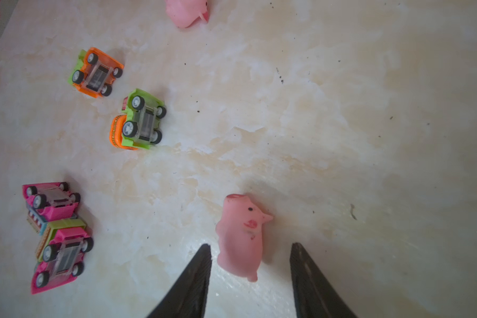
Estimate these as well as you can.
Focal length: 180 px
you're the gripper. is the pink pig less than 3 cm from your fingertips? Answer yes or no.
yes

